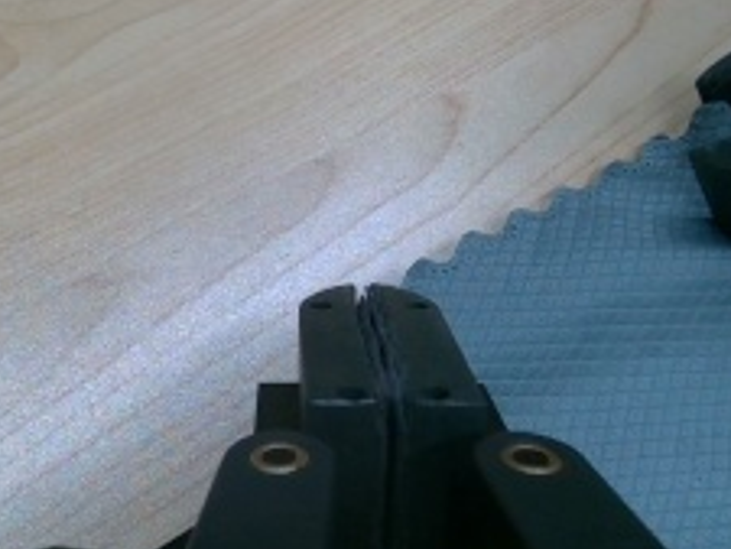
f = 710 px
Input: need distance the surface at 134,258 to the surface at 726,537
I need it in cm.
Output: 10.3 cm
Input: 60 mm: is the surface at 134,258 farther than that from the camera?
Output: yep
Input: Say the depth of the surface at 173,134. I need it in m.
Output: 0.140 m
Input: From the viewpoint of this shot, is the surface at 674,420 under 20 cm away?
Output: yep
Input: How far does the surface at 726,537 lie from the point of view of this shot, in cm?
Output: 10.2 cm
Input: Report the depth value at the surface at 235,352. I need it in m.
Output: 0.122 m
